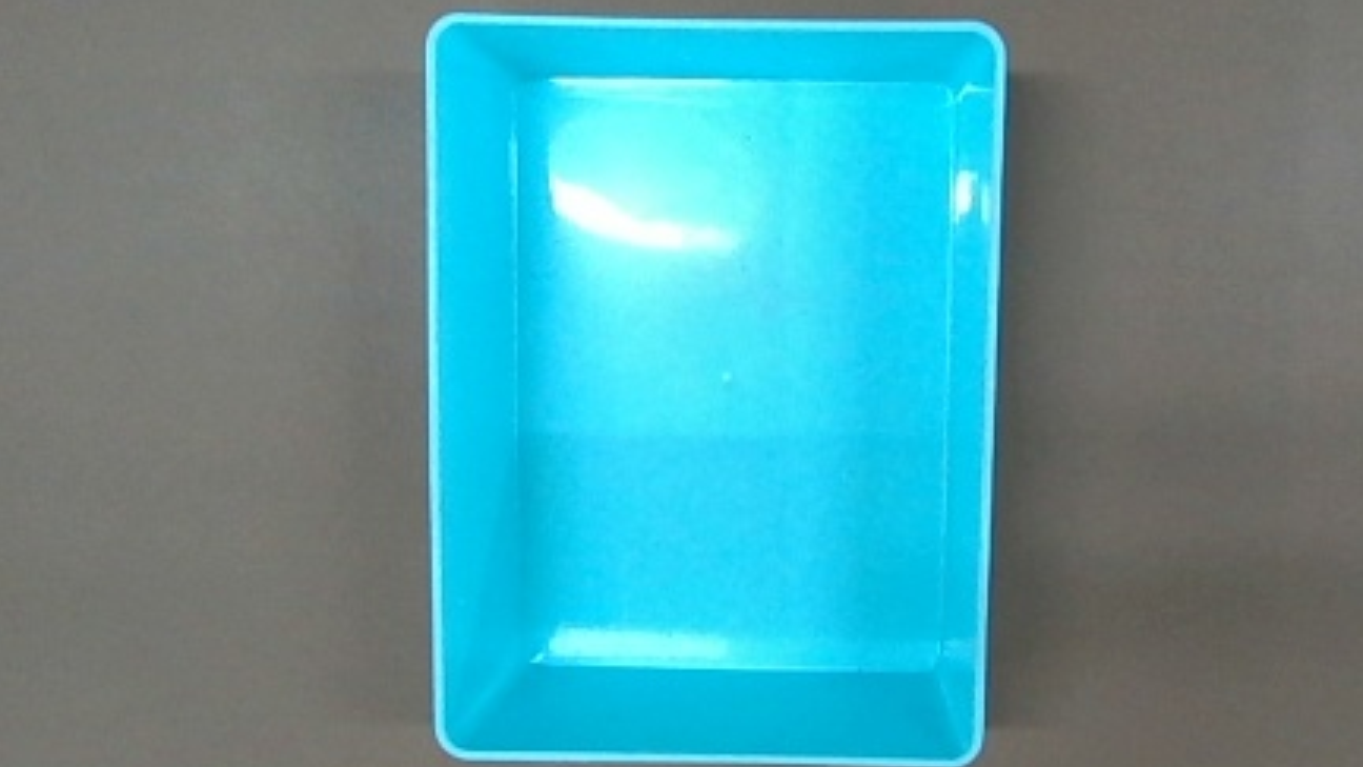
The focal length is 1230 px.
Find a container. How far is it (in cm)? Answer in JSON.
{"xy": [708, 386], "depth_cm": 62.1}
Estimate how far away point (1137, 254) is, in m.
0.615
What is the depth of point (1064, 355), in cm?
62.1
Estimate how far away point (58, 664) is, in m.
0.633
